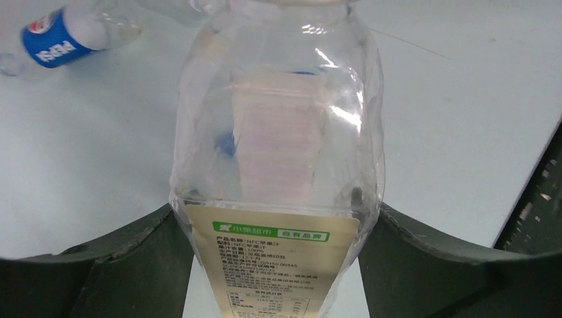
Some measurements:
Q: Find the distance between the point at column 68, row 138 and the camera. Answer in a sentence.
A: The estimated depth of the point at column 68, row 138 from the camera is 37.0 cm.
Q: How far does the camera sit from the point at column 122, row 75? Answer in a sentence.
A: From the viewpoint of this photo, the point at column 122, row 75 is 36.4 cm away.
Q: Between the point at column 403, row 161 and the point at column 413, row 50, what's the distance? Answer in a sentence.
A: The distance from the point at column 403, row 161 to the point at column 413, row 50 is 10.8 cm.
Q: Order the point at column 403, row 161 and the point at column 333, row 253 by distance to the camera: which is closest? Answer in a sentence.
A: Of the two, the point at column 403, row 161 and the point at column 333, row 253, the one nearest the camera is the point at column 333, row 253.
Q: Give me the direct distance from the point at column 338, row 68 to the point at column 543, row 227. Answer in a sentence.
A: A string stretched from the point at column 338, row 68 to the point at column 543, row 227 would measure 21.5 cm.
